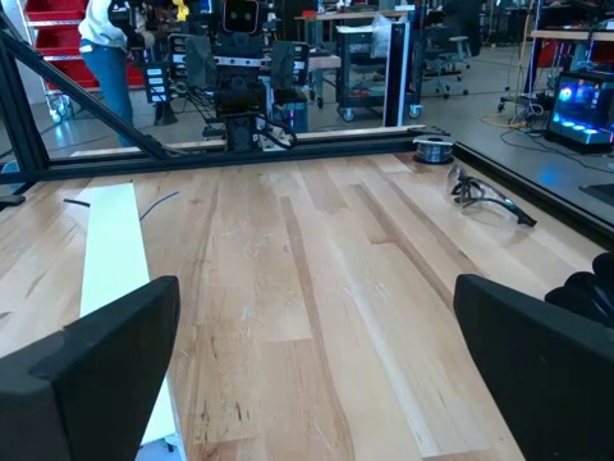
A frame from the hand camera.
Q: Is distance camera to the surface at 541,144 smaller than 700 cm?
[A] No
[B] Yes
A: B
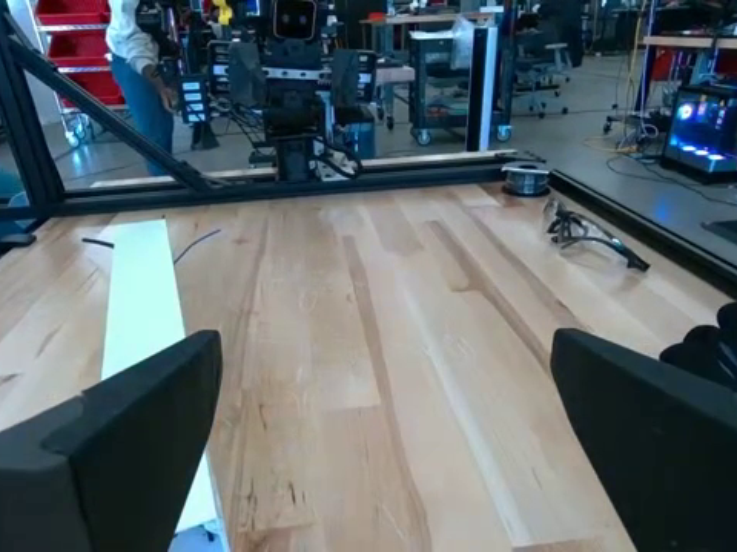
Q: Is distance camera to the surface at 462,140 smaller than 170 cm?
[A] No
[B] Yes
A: A
